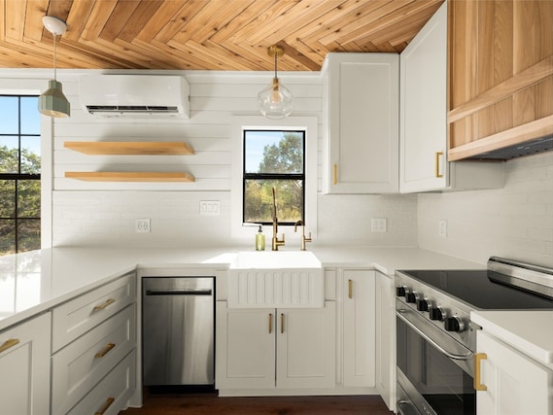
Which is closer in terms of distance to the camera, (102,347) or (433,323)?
(433,323)

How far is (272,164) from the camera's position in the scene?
278 cm

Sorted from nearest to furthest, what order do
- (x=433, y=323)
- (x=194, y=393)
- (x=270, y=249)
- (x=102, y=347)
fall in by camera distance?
1. (x=433, y=323)
2. (x=102, y=347)
3. (x=194, y=393)
4. (x=270, y=249)

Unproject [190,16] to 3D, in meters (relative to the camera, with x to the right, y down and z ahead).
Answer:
(-0.48, -1.07, 1.90)

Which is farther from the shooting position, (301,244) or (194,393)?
(301,244)

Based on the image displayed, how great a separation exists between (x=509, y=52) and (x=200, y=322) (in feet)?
6.42

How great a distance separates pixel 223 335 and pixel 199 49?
1851 millimetres

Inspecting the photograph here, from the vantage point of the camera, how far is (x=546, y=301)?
1228 millimetres

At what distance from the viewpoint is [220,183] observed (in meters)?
2.69

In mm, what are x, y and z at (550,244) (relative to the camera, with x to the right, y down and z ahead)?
(1186, 160, 1464)

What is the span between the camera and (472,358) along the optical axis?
1.10m

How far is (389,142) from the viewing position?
2296 millimetres

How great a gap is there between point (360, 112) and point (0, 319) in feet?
6.97

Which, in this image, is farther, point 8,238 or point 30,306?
point 8,238

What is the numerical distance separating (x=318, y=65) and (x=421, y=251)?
1.58 meters

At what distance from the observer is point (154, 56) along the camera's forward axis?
2.39m

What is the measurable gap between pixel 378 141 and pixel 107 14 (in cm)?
179

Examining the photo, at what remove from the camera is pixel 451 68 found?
1.65 meters

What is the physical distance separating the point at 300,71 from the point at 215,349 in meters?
2.08

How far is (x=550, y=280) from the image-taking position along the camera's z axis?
4.42 feet

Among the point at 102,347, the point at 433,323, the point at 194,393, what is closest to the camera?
the point at 433,323

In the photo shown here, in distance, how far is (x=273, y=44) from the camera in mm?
2197

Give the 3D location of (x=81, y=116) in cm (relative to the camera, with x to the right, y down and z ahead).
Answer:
(-152, -71, 264)
